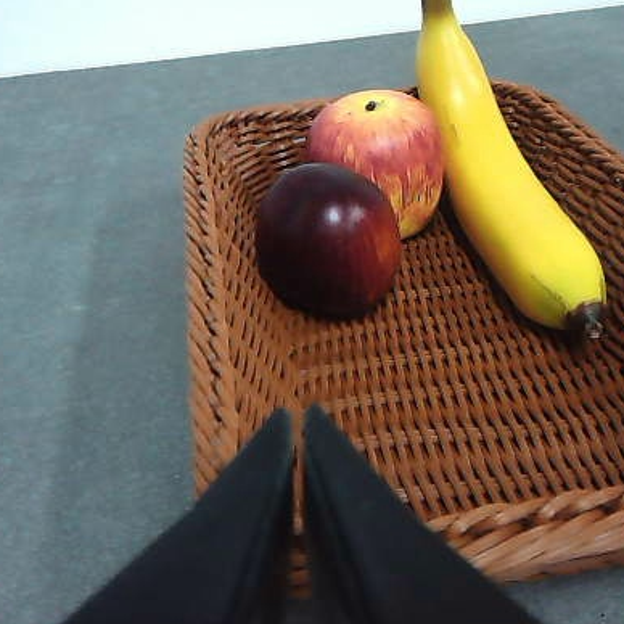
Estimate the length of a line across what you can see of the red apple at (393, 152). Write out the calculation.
Actual span ≈ 6.9 cm
Endpoints: (335, 102), (440, 194)
Span in pixels = √((440 - 335)² + (194 - 102)²) = 140 px
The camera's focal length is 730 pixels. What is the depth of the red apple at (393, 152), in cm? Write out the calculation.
Depth = focal length · actual span / span in pixels = 730 · 6.9 / 140 = 36.0 cm
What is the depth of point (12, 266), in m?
0.401
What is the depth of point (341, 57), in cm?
66.3
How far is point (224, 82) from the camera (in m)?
0.628
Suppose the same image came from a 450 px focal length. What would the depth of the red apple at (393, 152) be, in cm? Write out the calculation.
Depth = focal length · actual span / span in pixels = 450 · 6.9 / 140 = 22.2 cm
